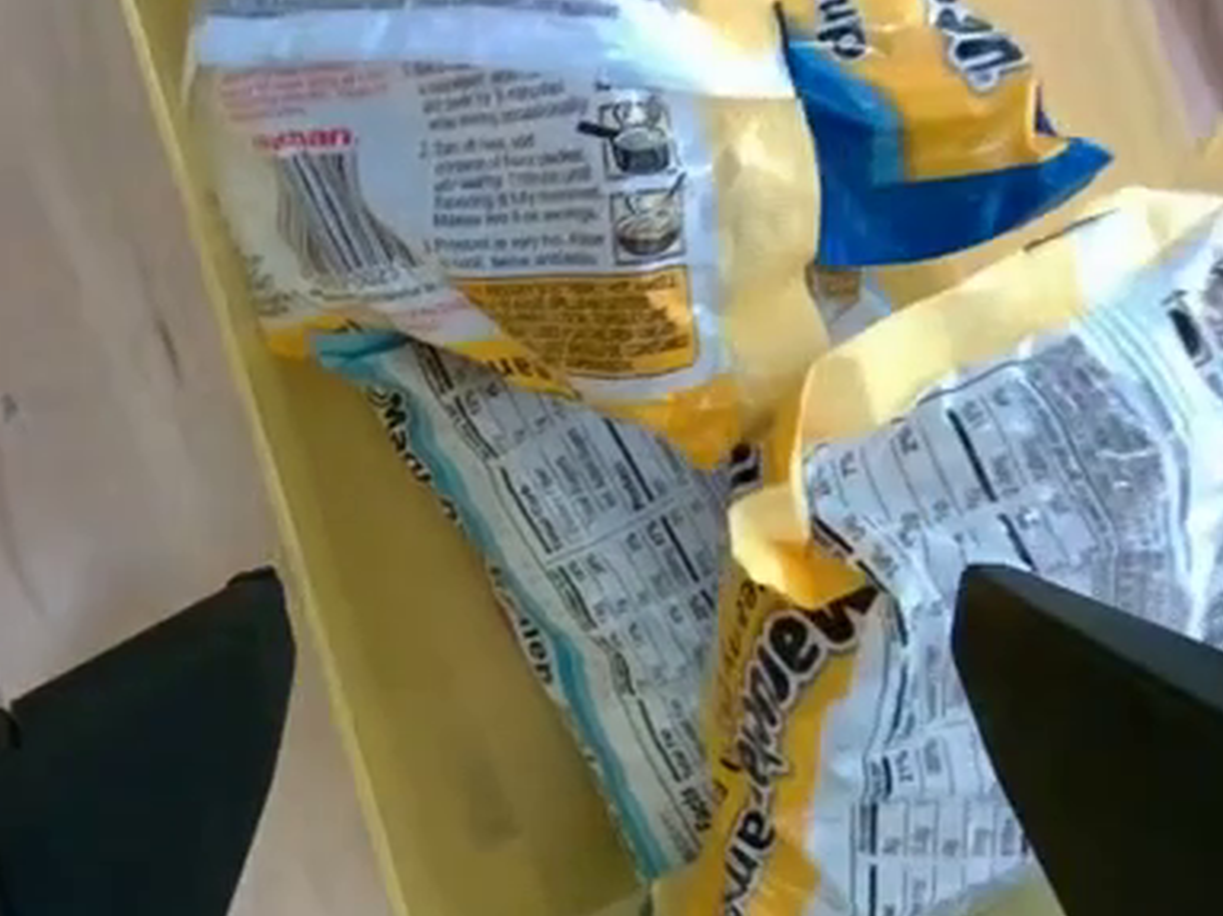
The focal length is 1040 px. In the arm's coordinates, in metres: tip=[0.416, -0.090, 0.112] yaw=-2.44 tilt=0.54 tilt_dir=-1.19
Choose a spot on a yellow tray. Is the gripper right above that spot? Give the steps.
Yellow tray: at (448, 805)
Going straight down, the gripper lands at: (519, 615)
Error right in the picture ≈ -0.009 m
Error up in the picture ≈ -0.040 m
Picture right, in the arm's axes = (cos(yaw), sin(yaw)) = (cos(-2.44), sin(-2.44)) = (-0.764, -0.645)
Picture up, in the arm's axes = (-sin(yaw), cos(yaw)) = (0.645, -0.764)
Move = error right × picture right + error up × picture up = -0.009 × (-0.764, -0.645) + (-0.040) × (0.645, -0.764) = (-0.019, 0.036) m
Target = tip + move = (0.416, -0.090) + (-0.019, 0.036) = (0.397, -0.054) m
Length of the move = √((-0.019)² + 0.036²) = 0.041 m
Lined up (within 0.02 m)? 0.041 ≥ 0.02, so no
